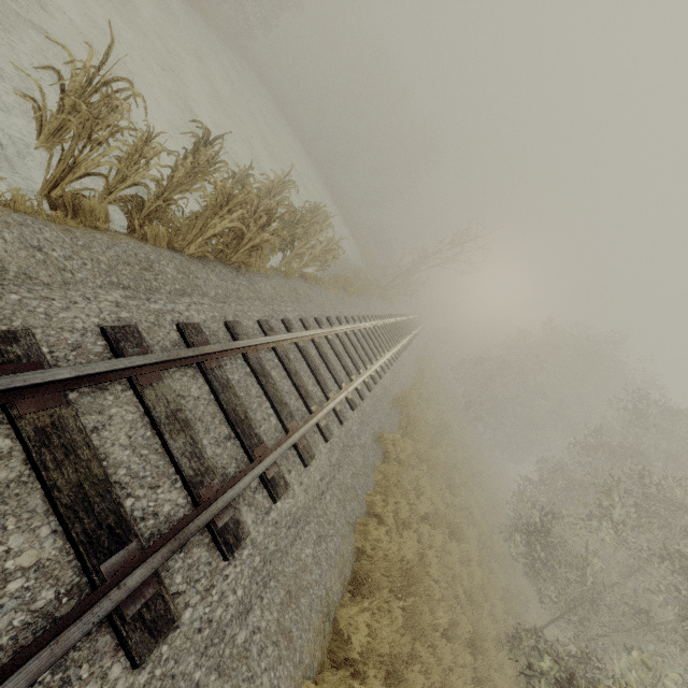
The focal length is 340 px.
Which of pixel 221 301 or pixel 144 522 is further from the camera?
pixel 221 301

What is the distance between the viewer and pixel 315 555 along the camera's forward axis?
14.8ft

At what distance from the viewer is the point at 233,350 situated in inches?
193

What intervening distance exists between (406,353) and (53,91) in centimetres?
1792

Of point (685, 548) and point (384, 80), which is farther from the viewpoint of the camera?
point (384, 80)

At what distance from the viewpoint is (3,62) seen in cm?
541

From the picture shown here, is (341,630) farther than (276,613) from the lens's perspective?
Yes

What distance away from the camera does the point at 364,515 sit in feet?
21.4

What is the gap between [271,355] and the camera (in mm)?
6004

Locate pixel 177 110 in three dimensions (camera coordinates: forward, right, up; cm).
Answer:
(1106, -534, 752)

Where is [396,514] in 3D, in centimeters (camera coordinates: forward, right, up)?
(818, 124, -405)

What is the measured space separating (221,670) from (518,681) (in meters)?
10.1

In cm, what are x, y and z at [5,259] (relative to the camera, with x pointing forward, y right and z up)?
(304, -299, 75)

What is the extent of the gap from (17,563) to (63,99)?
5636mm

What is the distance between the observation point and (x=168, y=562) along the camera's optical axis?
108 inches

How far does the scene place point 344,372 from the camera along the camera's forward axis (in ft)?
29.2

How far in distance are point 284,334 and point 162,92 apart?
994 centimetres

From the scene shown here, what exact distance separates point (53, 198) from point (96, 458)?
3792 millimetres

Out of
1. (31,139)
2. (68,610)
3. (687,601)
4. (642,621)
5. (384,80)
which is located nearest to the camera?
(68,610)

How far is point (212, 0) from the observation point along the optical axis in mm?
31906

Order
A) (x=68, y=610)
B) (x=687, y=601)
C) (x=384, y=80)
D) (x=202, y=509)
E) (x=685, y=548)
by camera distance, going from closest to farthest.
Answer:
(x=68, y=610), (x=202, y=509), (x=687, y=601), (x=685, y=548), (x=384, y=80)
